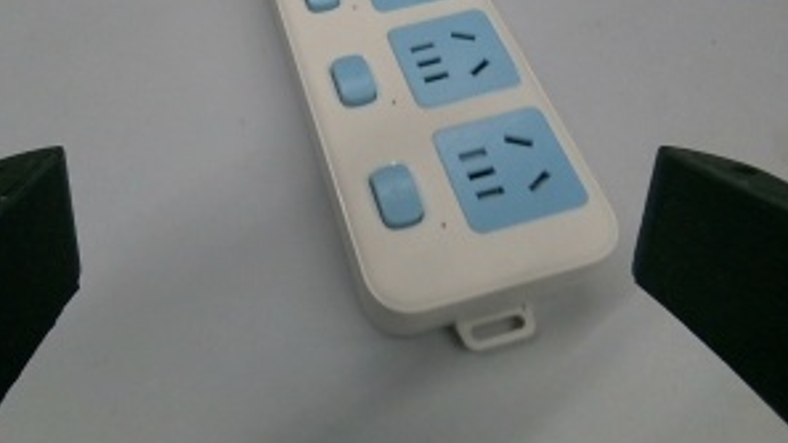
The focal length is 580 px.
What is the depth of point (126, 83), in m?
0.227
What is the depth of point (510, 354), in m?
0.166
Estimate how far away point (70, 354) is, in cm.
17.5
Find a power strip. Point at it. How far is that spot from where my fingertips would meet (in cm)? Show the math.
Where the fingertips would meet: pixel (364, 169), depth ~ 11.2 cm
Power strip: pixel (441, 107), depth ~ 17.5 cm
Forward = object depth - fingertip depth = 17.5 - 11.2 = 6.3 cm
Right of the fingertips ~ 2.9 cm
Down from the fingertips ~ -1.8 cm
Straight-line distance = sqrt(forward**2 + right**2 + down**2) = sqrt(6.3**2 + 2.9**2 + (-1.8)**2) = 7.2 cm
